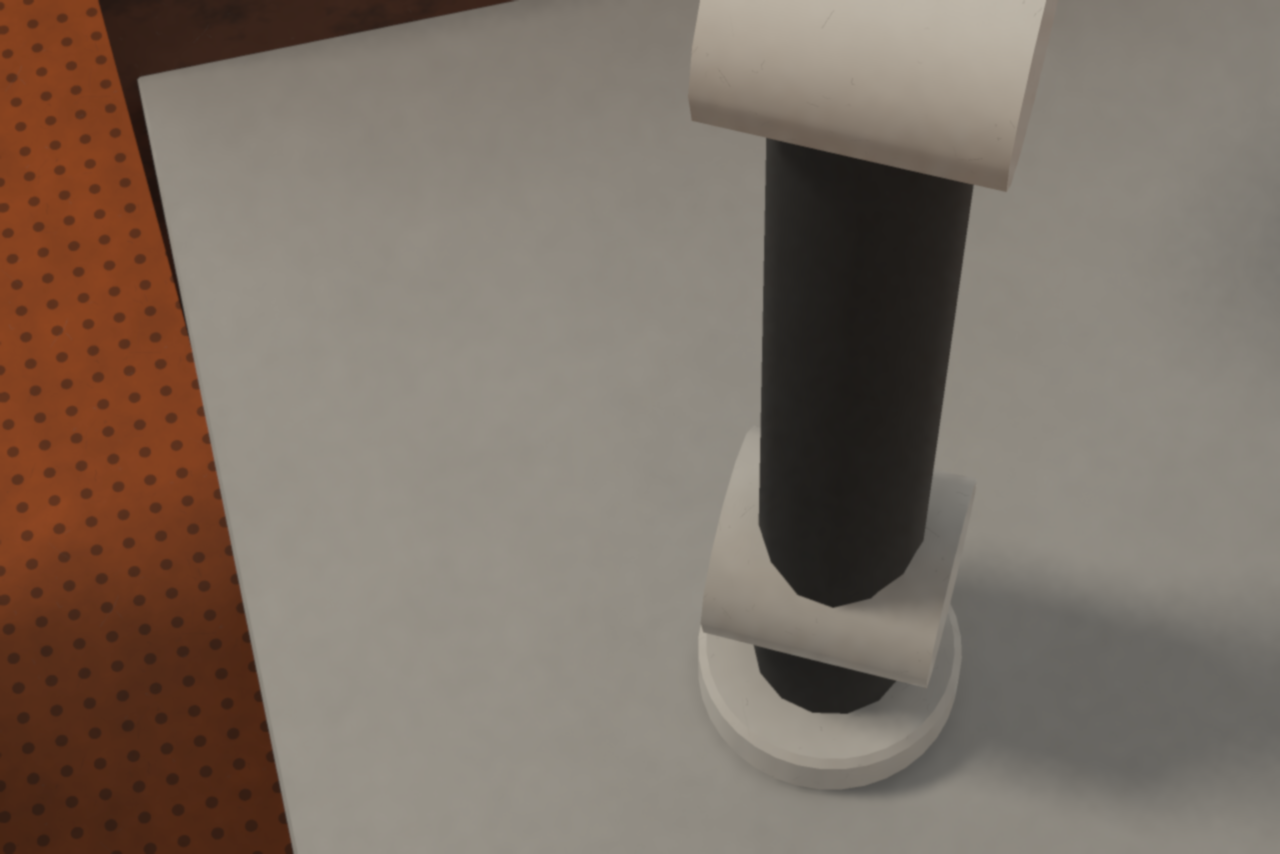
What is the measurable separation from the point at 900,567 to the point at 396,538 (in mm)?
334

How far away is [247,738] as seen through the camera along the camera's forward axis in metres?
2.359

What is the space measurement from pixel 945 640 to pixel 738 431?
0.177 meters

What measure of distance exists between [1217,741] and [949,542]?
240 mm

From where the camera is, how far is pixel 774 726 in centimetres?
159.9

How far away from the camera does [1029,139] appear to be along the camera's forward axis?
1.805 m

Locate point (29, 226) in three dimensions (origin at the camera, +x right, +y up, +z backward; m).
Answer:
(-0.492, 0.162, -2.572)

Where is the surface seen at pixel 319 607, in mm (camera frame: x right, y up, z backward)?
(-168, -95, -1671)

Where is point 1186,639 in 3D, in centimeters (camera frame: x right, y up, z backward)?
(28.4, -11.0, -165.8)

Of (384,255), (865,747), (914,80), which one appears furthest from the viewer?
(384,255)

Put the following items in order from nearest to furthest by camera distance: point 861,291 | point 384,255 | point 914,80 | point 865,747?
point 914,80, point 861,291, point 865,747, point 384,255

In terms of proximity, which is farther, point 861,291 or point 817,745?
point 817,745

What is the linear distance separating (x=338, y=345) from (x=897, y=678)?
15.81 inches

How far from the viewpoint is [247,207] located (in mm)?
1788

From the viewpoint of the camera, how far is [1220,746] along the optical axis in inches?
64.14

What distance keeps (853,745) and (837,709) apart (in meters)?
0.020

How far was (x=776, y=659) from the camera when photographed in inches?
62.01

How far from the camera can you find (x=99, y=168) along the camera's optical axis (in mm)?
2598

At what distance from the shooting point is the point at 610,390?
1731mm

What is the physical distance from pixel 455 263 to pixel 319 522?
17.4 cm

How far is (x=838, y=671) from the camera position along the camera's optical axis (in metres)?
1.556
